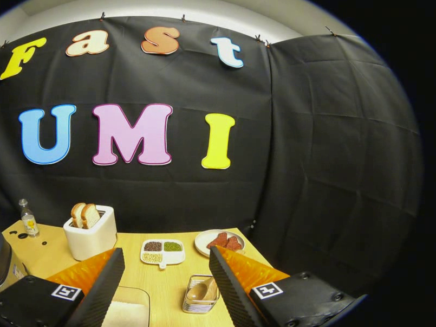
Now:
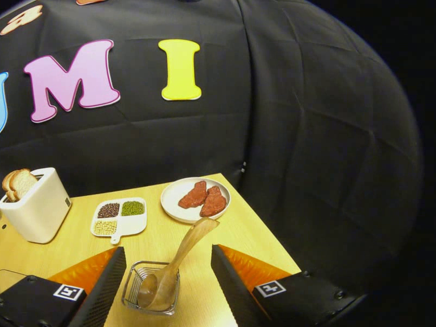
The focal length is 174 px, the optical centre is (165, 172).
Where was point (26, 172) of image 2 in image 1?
[93, 206]
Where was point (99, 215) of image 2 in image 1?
[145, 249]
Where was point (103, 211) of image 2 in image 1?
[148, 246]
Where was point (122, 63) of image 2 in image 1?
[176, 130]
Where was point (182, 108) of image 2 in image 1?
[214, 175]
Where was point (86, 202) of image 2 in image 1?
[130, 238]
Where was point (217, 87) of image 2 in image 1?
[242, 158]
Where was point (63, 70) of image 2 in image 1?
[129, 125]
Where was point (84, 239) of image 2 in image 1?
[134, 264]
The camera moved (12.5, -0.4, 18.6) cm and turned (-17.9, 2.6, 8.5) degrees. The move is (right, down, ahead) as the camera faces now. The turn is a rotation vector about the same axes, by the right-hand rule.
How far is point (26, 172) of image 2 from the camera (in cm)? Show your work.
In image 1: (93, 206)
Lens distortion: too large to triangulate
Depth ≈ 36.5 cm
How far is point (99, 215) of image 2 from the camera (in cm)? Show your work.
In image 1: (145, 249)
Lens distortion: too large to triangulate
Depth ≈ 46.7 cm
